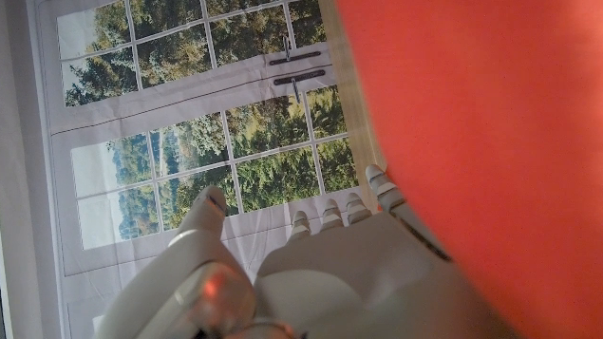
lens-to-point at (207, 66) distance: 52 cm.
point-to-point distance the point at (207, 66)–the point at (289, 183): 33 cm.
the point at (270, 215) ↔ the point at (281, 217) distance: 3 cm.
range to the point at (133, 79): 53 cm.
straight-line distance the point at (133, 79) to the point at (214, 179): 32 cm.
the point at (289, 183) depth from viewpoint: 50 cm.
